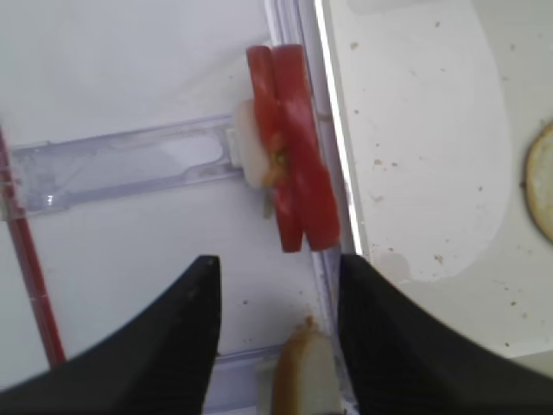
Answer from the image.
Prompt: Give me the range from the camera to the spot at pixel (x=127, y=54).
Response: 226 mm.

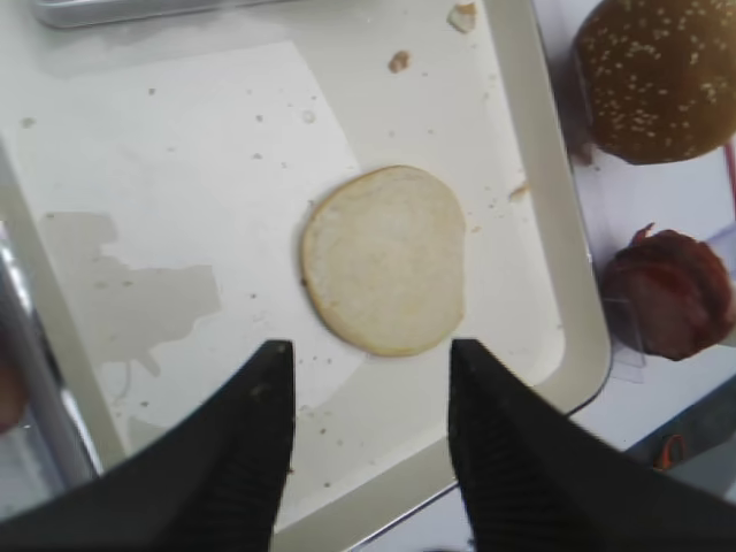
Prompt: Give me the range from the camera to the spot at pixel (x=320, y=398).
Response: 258 mm.

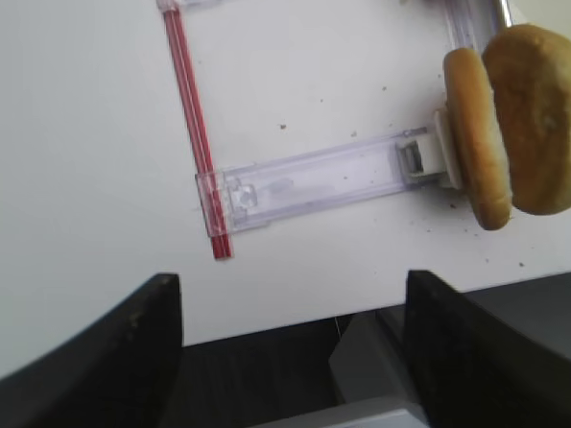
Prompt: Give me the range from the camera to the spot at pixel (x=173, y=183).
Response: 287 mm.

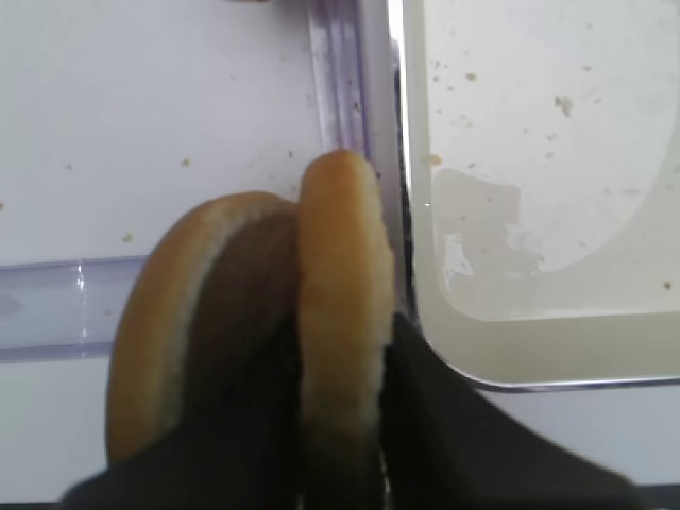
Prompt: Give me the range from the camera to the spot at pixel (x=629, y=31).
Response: 146 mm.

